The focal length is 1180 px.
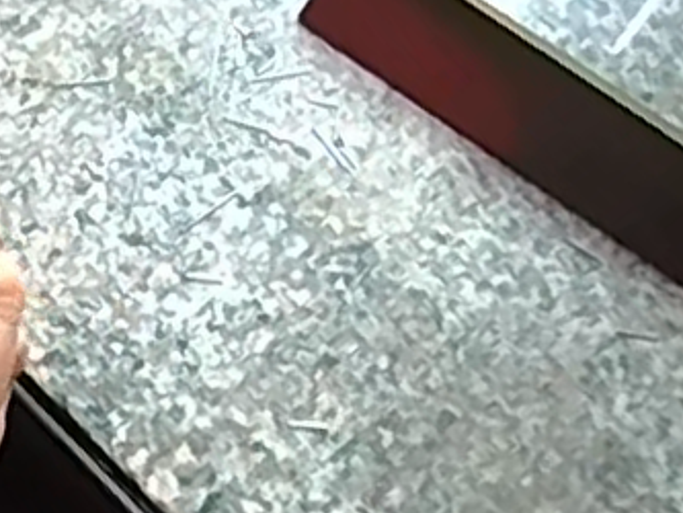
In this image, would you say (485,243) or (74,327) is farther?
(485,243)

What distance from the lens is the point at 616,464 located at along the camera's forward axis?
35.5cm

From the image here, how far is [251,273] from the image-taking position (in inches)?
13.99

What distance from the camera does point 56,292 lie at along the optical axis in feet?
1.113

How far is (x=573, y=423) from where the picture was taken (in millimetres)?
357

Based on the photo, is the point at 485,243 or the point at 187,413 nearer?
the point at 187,413

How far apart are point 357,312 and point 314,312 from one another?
0.013m

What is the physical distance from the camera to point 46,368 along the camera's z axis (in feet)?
1.080

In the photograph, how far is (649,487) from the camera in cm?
35.4

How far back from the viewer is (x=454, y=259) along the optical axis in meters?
0.372

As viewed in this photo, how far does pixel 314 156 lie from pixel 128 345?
0.088 m

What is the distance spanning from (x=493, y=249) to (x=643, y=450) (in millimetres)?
72

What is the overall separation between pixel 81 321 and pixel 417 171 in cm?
11.9

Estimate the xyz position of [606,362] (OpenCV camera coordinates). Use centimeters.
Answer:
(7.8, 3.1, 36.9)

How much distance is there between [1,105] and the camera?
0.363 meters

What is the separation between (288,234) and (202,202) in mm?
28

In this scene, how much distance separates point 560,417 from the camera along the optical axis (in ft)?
1.173

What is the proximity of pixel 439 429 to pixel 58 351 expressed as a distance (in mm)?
112

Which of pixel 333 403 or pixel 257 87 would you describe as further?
pixel 257 87

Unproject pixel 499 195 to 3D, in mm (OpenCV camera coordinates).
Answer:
(49, -20, 386)

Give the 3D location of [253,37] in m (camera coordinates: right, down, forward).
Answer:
(-0.030, -0.073, 0.392)
